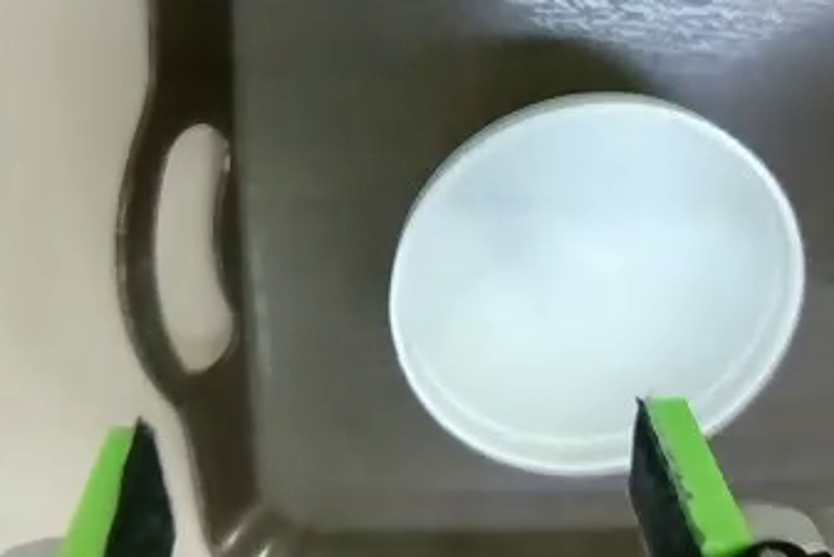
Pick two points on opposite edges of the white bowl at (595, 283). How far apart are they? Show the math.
Actual size ≈ 11.3 cm
Edge pixels: (401, 372), (783, 196)
Apparent size = √((783 − 401)² + (372 − 196)²) = 421 px
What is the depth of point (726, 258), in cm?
26.9
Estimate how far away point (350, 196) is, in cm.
28.0
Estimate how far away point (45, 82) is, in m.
0.264
